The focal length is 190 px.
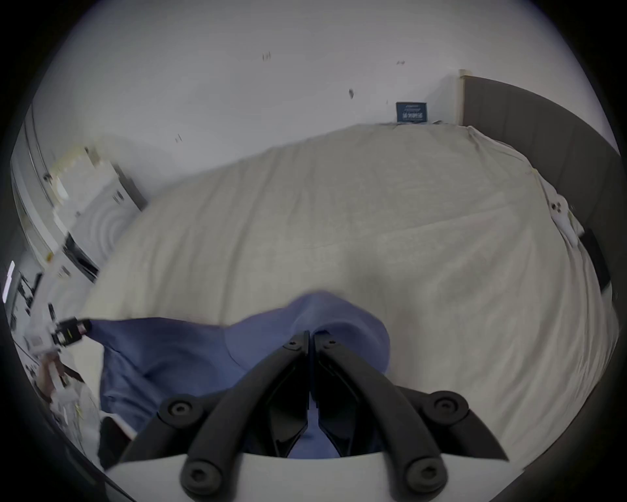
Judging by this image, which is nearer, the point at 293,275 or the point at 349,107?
the point at 293,275

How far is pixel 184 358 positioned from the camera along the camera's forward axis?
0.710 feet

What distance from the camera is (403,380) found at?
157mm

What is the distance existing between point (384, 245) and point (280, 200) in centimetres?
26.7

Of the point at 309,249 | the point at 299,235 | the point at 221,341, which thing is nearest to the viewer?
the point at 221,341

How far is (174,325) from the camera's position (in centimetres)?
24.6

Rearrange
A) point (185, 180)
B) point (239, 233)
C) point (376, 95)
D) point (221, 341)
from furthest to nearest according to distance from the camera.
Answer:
point (185, 180)
point (376, 95)
point (239, 233)
point (221, 341)

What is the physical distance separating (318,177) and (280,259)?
0.873 ft

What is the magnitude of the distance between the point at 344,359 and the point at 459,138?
0.832m

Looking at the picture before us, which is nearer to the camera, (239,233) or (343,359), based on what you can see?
(343,359)

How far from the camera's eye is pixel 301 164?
54.8 centimetres

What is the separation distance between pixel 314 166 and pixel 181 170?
97.9 cm

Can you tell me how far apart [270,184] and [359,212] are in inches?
11.58

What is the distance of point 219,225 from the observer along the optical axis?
43.0cm

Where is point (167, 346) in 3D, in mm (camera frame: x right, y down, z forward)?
(-247, 161, 223)

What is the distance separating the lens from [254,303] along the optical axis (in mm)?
265

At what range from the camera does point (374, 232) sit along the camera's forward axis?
0.297 metres

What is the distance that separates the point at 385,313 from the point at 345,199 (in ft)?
0.797

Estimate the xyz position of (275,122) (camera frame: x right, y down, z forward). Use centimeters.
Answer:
(-19.2, -64.3, 77.3)

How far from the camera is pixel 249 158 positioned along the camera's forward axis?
800 millimetres

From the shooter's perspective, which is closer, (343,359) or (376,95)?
(343,359)

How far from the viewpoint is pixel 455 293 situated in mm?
198

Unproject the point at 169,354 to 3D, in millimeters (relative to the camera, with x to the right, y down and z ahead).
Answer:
(-241, 172, 217)
